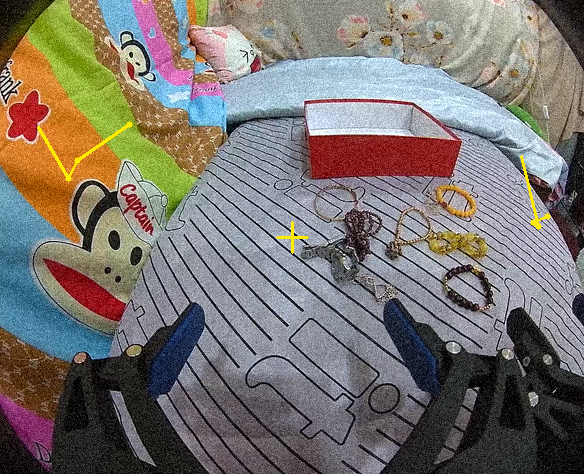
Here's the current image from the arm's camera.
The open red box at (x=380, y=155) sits 268 mm from the camera.
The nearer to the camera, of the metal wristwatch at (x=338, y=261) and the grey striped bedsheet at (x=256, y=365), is the grey striped bedsheet.
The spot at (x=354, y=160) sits 276 mm from the camera.
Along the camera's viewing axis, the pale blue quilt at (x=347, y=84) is 552 mm out.
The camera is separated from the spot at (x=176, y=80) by 467 mm.
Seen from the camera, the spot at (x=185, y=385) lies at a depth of 145 mm.
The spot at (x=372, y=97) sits 452 mm from the camera.
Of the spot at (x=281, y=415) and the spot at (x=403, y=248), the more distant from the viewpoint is the spot at (x=403, y=248).
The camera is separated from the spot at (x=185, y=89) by 455 mm.
